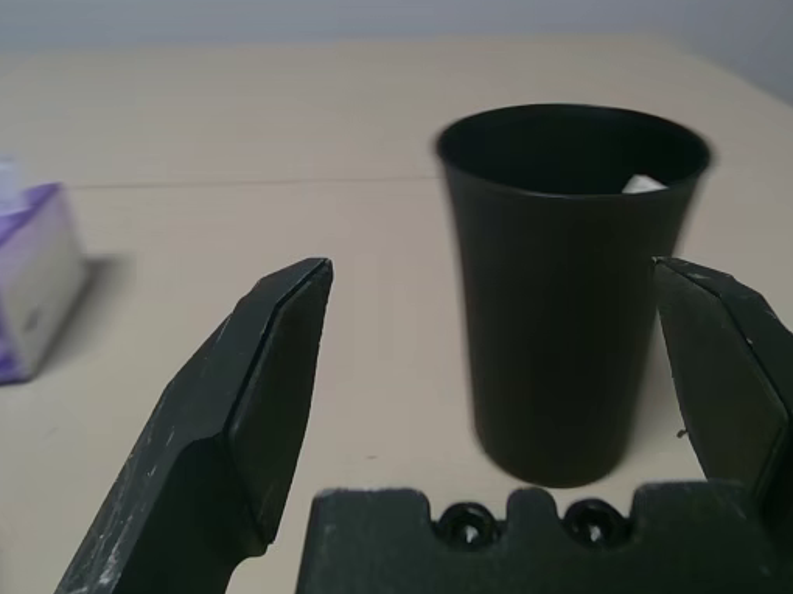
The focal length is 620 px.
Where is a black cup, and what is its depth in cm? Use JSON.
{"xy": [569, 290], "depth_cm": 17.6}
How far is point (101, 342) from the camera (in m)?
0.300
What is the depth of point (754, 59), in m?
1.208
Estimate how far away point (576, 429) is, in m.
0.204
